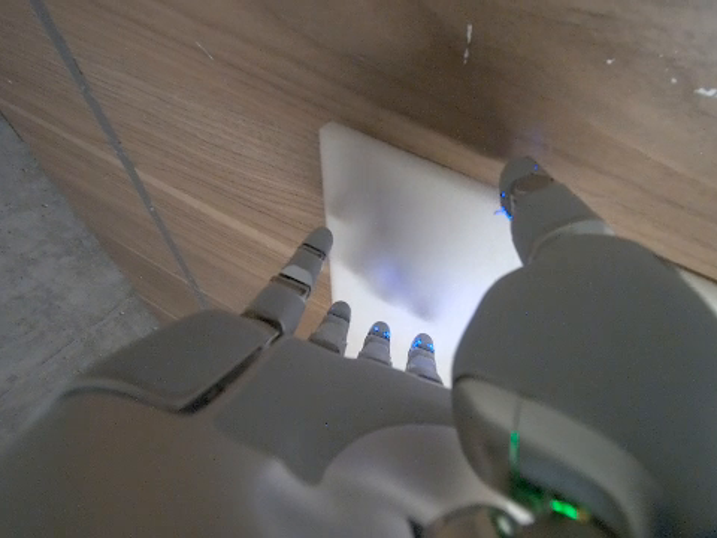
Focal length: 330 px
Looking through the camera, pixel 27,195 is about 20.1 in away.
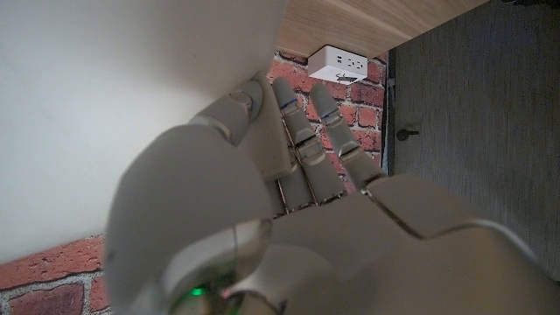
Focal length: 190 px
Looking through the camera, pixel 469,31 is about 45.4 in away.
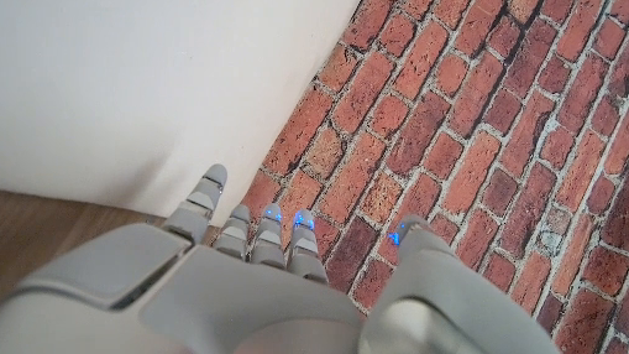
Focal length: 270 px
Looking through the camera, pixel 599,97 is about 26.3 in away.
